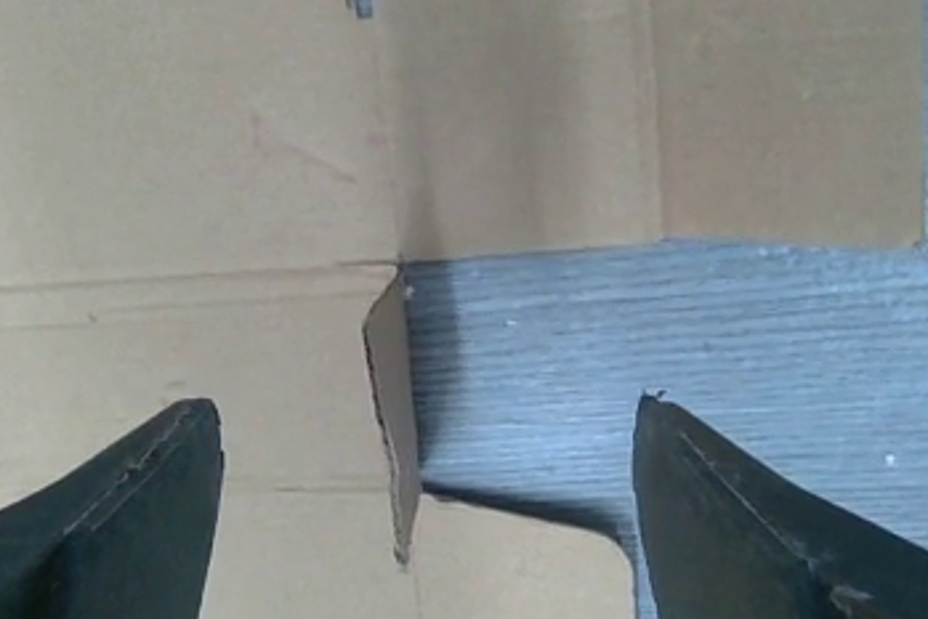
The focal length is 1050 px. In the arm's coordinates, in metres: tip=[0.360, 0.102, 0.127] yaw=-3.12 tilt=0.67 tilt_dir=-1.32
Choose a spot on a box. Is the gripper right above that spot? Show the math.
Box: pixel (17, 139)
Spot straight below the gripper: (507, 263)
Gap right in the picture ≈ -0.128 m
Gap up in the picture ≈ 0.030 m
Picture right, in the arm's axes = (cos(yaw), sin(yaw)) = (cos(-3.12), sin(-3.12)) = (-1.000, -0.022)
Picture up, in the arm's axes = (-sin(yaw), cos(yaw)) = (0.022, -1.000)
Move = gap right * picture right + gap up * picture up = -0.128 * (-1.000, -0.022) + 0.030 * (0.022, -1.000) = (0.129, -0.027) m
Target = tip + move = (0.360, 0.102) + (0.129, -0.027) = (0.489, 0.075) m
Length of the move = sqrt(0.129^2 + (-0.027)^2) = 0.132 m
Lined up (within 0.02 m)? 0.132 >= 0.02, so no
